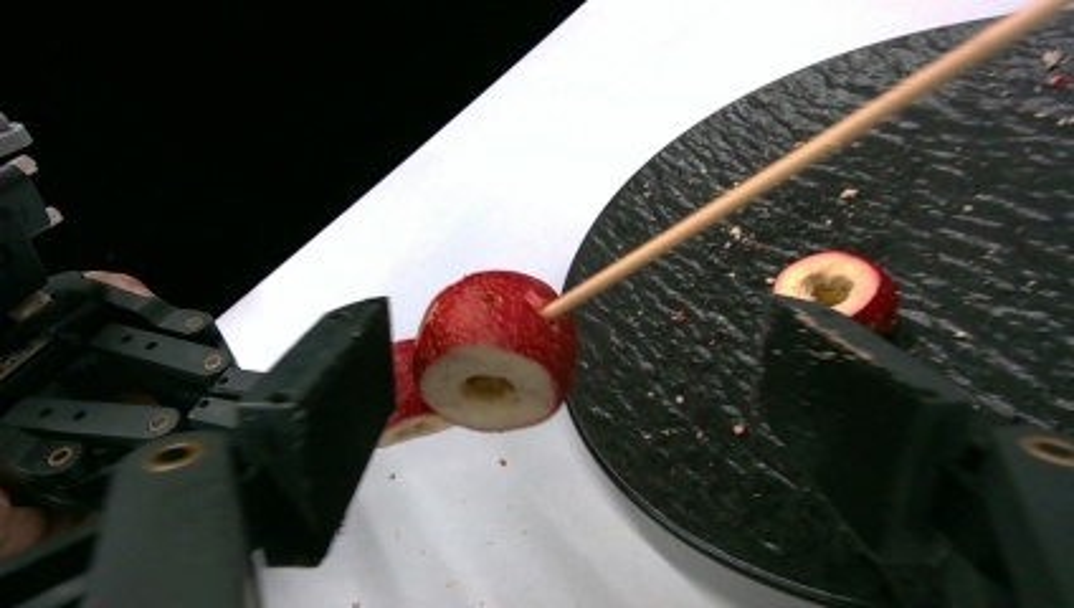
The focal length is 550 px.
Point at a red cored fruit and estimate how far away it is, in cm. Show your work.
Position in the image: (497, 353)
Edges: (416, 350), (576, 350)
Apparent size = 576 - 416 = 160 px
Physical size ~ 3.2 cm
Distance from the camera = focal length * physical size / apparent size = 550 * 3.2 / 160 = 11.0 cm
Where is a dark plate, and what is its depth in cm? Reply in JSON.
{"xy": [956, 216], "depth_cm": 16.2}
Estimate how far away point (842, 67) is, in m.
0.218
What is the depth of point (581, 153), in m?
0.342
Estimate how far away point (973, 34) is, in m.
0.193
